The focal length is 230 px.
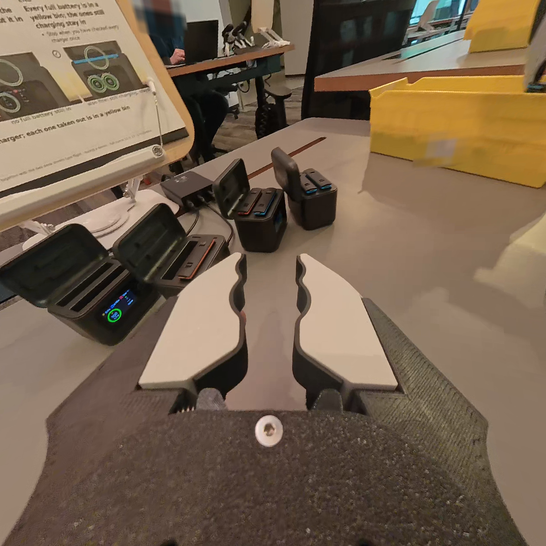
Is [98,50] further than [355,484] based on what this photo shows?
Yes

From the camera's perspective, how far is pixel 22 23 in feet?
0.747

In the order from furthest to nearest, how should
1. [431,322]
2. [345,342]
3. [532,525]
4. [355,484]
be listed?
[431,322] > [532,525] > [345,342] > [355,484]

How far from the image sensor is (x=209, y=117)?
7.004ft

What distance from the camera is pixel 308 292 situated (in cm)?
9.6

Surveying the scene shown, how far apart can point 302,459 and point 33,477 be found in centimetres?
22.5

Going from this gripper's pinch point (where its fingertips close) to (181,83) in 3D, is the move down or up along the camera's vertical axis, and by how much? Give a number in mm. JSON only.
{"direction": "up", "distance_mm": 1132}

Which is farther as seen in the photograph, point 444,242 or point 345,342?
point 444,242

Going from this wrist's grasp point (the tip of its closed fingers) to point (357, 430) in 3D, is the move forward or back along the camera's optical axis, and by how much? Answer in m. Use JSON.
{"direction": "back", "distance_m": 0.094}

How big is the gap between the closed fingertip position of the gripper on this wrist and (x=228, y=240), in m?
0.172

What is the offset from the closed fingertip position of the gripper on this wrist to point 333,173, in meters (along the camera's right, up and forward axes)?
(0.113, 0.176, 0.281)

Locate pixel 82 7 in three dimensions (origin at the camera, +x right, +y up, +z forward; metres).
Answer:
(-0.210, 0.292, 0.252)

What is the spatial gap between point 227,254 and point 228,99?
17.536ft

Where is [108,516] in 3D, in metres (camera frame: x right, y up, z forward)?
(-0.027, -0.040, 0.038)

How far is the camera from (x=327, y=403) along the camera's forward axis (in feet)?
0.188

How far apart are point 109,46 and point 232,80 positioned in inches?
67.97

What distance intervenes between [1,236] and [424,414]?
300.4 centimetres

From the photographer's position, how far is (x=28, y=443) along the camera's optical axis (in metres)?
0.170

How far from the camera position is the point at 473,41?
56.4cm

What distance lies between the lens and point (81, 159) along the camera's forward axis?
25.9 centimetres

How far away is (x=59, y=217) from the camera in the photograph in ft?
6.740

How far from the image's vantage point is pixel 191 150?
2270 millimetres

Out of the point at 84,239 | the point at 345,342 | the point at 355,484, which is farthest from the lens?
the point at 84,239

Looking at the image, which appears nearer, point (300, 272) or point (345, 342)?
point (345, 342)

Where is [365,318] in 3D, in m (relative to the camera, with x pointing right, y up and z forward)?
(0.034, -0.017, 0.083)

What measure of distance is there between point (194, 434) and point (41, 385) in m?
0.250

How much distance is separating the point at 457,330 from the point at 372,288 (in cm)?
7.3
